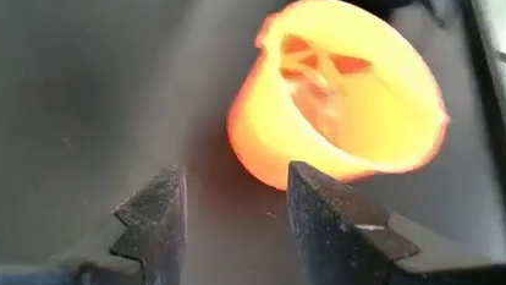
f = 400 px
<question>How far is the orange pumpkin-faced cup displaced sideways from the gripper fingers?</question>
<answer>Right by 12.0 cm.</answer>
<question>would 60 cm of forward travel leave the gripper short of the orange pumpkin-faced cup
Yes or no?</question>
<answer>No.</answer>
